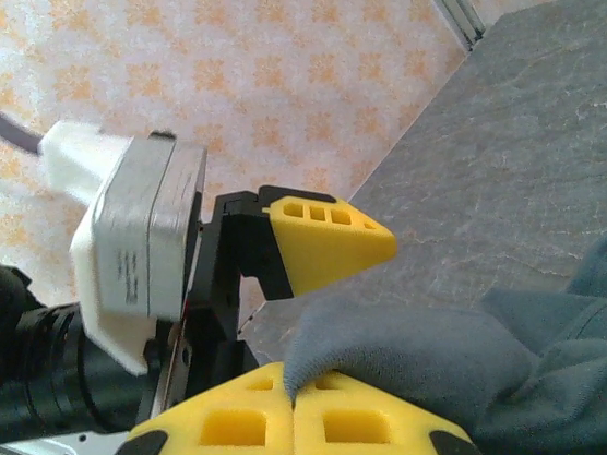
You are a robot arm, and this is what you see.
estimated depth of the spot at (x=385, y=130) - 78.1 centimeters
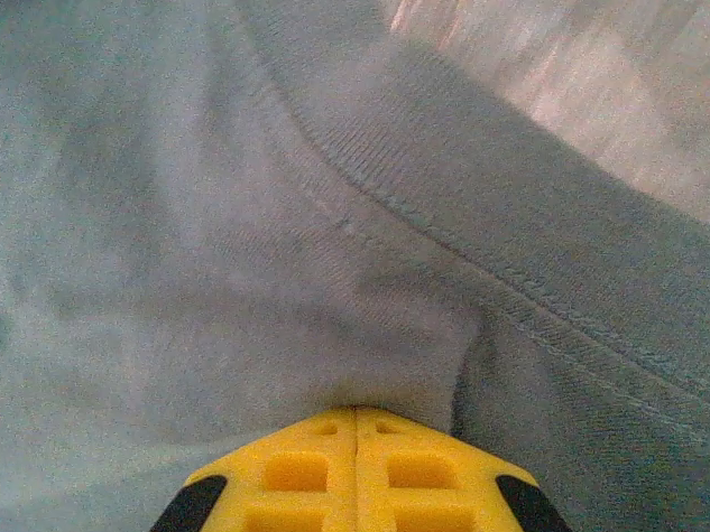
estimated depth of the spot at (x=49, y=87) - 11.1 centimeters
